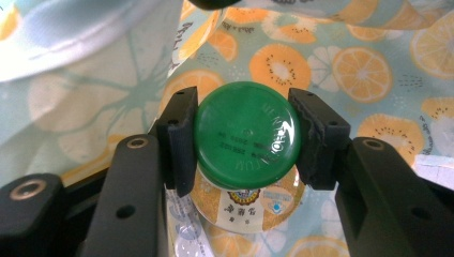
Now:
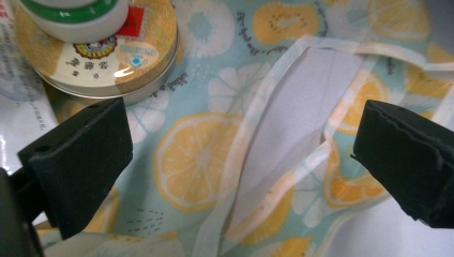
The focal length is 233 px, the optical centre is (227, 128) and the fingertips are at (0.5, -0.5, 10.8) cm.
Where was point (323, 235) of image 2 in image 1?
out of view
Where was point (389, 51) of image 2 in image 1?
out of view
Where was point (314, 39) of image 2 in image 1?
[419, 157]
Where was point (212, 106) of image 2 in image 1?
[326, 230]
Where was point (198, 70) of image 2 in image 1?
[311, 191]
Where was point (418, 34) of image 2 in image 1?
out of view
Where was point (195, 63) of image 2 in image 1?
[308, 187]
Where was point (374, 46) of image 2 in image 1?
out of view
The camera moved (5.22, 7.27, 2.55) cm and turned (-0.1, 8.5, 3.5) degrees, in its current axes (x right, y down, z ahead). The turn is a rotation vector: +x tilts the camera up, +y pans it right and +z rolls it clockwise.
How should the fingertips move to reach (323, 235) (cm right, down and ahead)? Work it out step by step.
Match in image 1: out of view, so can't triangulate
Depth ≈ 11.8 cm
Right of the camera = (x − centre x) × depth ÷ focal length = (323 − 227) × 11.8 ÷ 233 = 4.9 cm
Down from the camera = (y − centre y) × depth ÷ focal length = (235 − 128) × 11.8 ÷ 233 = 5.4 cm
From the fingertips = (right, down, depth) − fingertips = (4.9, 5.4, 11.8) − (0.5, -0.5, 10.8) = (4.4, 5.9, 1.0) cm
Between the fingers? no
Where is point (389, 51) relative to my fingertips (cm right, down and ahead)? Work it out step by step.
Match in image 1: out of view, so can't triangulate
Depth ≈ 15.3 cm
Right of the camera ≈ 10.8 cm
Down from the camera ≈ -5.1 cm
From the fingertips = (right, down, depth) − fingertips = (10.8, -5.1, 15.3) − (0.5, -0.5, 10.8) = (10.3, -4.6, 4.5) cm
Between the fingers? no
